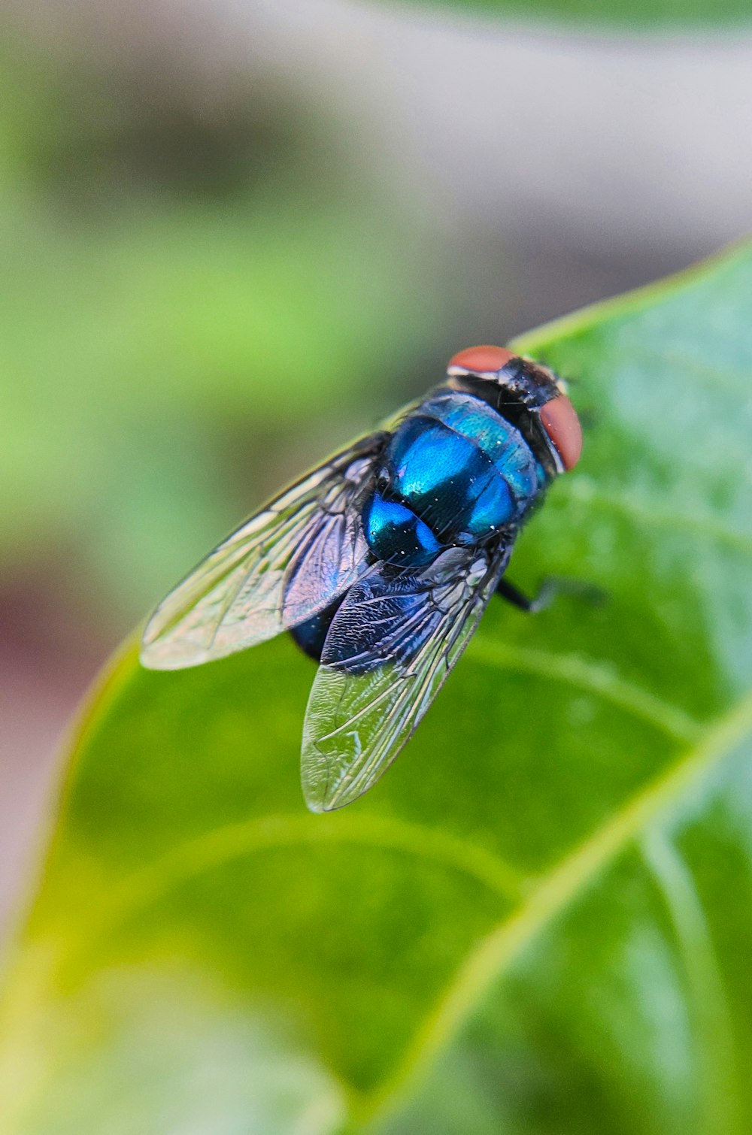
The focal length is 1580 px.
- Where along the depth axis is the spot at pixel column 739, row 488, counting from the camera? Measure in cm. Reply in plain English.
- The depth of the spot at pixel column 739, row 488 is 3.2 centimeters.
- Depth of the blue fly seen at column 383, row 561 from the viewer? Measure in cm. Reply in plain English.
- The camera sees the blue fly seen at column 383, row 561 at a depth of 4.0 centimeters.
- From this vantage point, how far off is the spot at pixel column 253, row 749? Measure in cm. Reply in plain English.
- The spot at pixel column 253, row 749 has a depth from the camera of 3.3 centimeters.
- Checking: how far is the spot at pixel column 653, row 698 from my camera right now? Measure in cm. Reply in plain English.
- Along the camera's viewing axis, the spot at pixel column 653, row 698 is 3.2 centimeters out.
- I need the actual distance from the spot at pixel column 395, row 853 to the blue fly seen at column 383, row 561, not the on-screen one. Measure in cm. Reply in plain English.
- Measured in 3D, the distance from the spot at pixel column 395, row 853 to the blue fly seen at column 383, row 561 is 0.9 centimeters.
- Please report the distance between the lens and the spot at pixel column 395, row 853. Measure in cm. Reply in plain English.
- The distance from the camera to the spot at pixel column 395, row 853 is 3.3 centimeters.
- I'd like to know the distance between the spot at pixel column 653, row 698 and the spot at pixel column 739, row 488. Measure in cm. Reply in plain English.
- The estimated distance from the spot at pixel column 739, row 488 to the spot at pixel column 653, row 698 is 0.5 centimeters.
